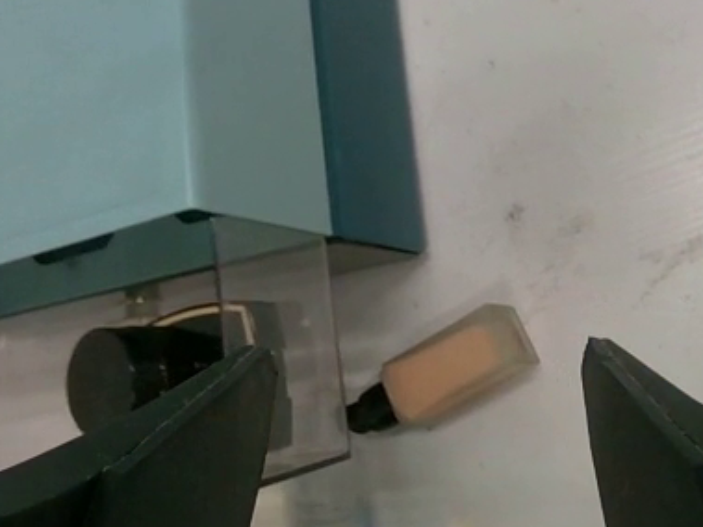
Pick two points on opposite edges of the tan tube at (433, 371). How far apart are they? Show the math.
Real span: about 3.8 cm
Edge pixels: (418, 343), (455, 412)
Apparent span = sqrt((455 - 418)^2 + (412 - 343)^2) = 78 px
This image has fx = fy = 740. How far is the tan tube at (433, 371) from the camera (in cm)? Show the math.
Depth = focal length * real span / apparent span = 740 * 3.8 / 78 = 36.1 cm
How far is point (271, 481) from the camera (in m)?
0.266
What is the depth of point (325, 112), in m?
0.316
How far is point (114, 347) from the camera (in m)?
0.283
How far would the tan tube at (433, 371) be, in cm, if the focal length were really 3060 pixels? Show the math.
Depth = focal length * real span / apparent span = 3060 * 3.8 / 78 = 149.1 cm
